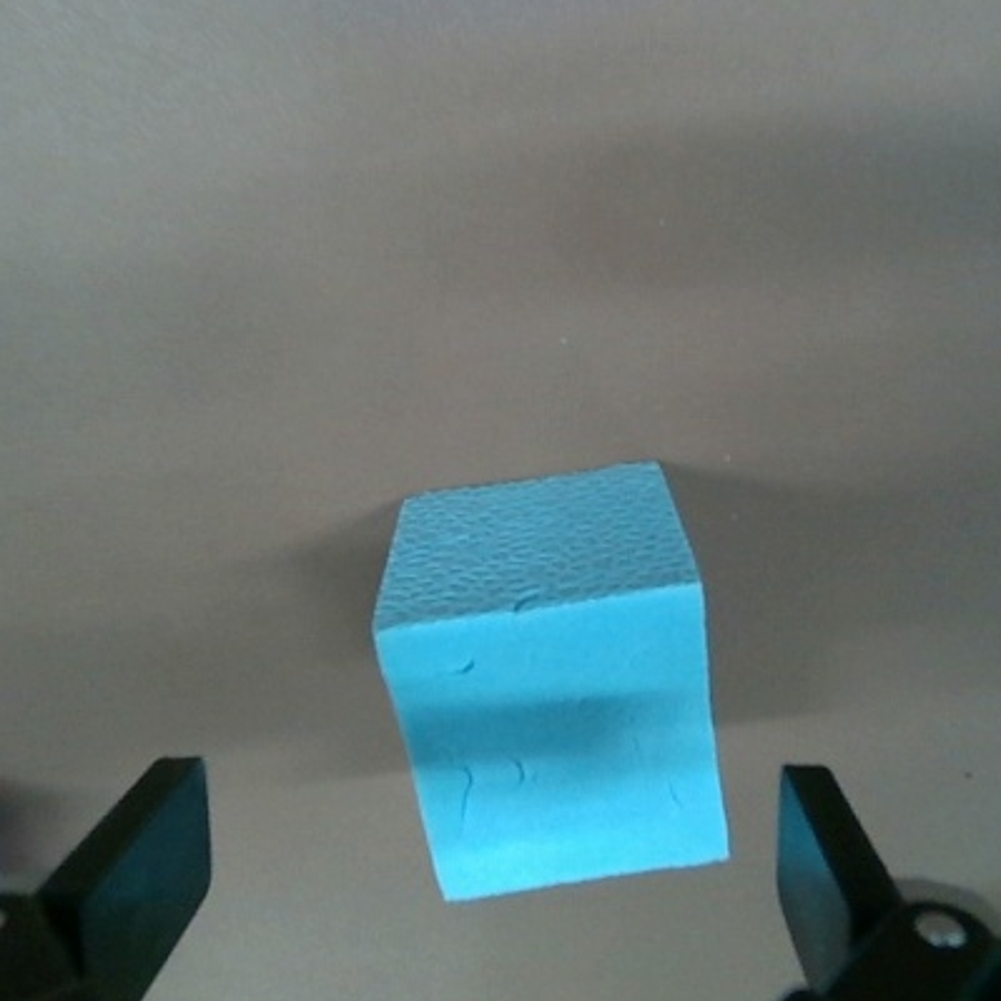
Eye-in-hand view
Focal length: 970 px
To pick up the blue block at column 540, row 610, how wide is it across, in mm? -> 56 millimeters
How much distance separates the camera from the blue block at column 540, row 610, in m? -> 0.171 meters
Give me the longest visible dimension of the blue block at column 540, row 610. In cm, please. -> 8.3 centimeters
